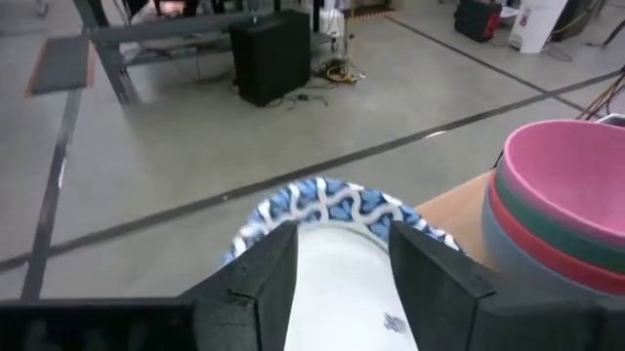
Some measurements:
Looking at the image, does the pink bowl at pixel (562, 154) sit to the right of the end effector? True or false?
true
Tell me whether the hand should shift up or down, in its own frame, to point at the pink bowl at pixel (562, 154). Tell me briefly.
Shift down.
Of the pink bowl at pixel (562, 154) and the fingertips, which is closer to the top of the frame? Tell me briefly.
The pink bowl at pixel (562, 154) is nearer the top of the frame than the fingertips.
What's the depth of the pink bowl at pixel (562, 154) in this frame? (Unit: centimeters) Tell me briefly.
The pink bowl at pixel (562, 154) sits about 29.6 cm away.
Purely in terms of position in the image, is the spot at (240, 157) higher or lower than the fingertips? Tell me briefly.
The spot at (240, 157) is higher in the image.
